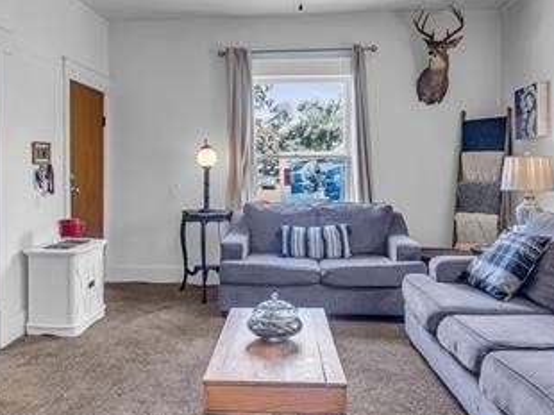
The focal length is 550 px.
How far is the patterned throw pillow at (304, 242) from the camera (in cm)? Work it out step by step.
Edges: (280, 242), (323, 242)
Physical span ≈ 37.9 cm
Span in the image = 323 - 280 = 43 px
Depth = focal length * physical span / span in the image = 550 * 37.9 / 43 = 484.8 cm
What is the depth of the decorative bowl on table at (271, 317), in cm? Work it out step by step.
Edges: (255, 336), (294, 305)
Physical span ≈ 24.9 cm
Span in the image = sqrt((294 - 255)^2 + (336 - 305)^2) = 50 px
Depth = focal length * physical span / span in the image = 550 * 24.9 / 50 = 273.9 cm
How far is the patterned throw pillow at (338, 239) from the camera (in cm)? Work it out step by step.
Edges: (336, 224), (336, 258)
Physical span ≈ 30.0 cm
Span in the image = 258 - 224 = 34 px
Depth = focal length * physical span / span in the image = 550 * 30.0 / 34 = 485.3 cm
